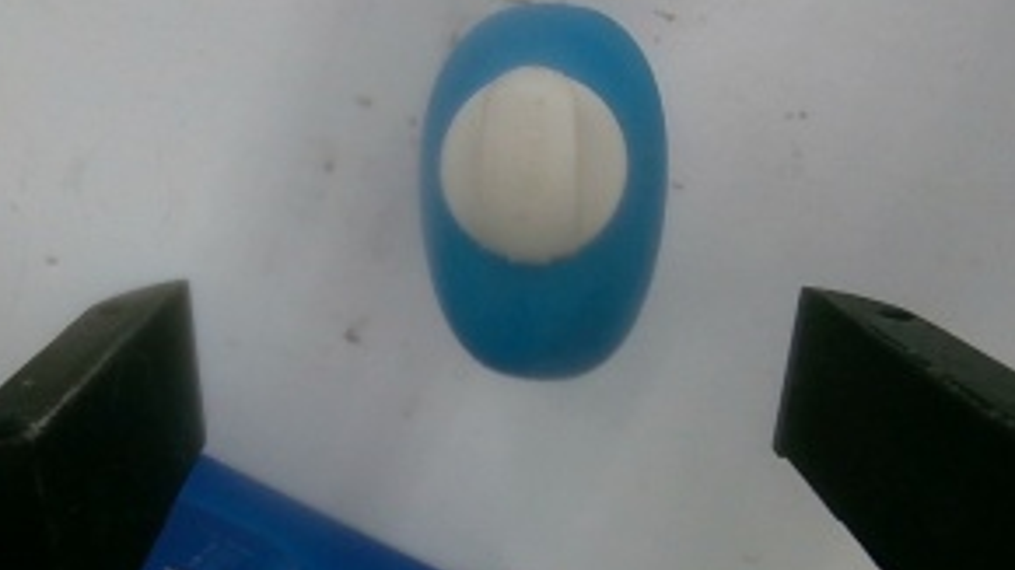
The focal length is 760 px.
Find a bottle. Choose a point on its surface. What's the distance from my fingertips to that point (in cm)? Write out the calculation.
Where the fingertips would meet: at (478, 351), depth ≈ 11.4 cm
Bottle: at (544, 190), depth ≈ 12.8 cm
Ahead = object depth - fingertip depth = 12.8 - 11.4 = 1.4 cm
Right of the fingertips ≈ 1.2 cm
Down from the fingertips ≈ -2.6 cm
Distance = sqrt(ahead^2 + right^2 + down^2) = sqrt(1.4^2 + 1.2^2 + (-2.6)^2) = 3.2 cm
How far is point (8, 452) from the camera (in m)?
0.066
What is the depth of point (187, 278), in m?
0.355
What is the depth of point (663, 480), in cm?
32.3
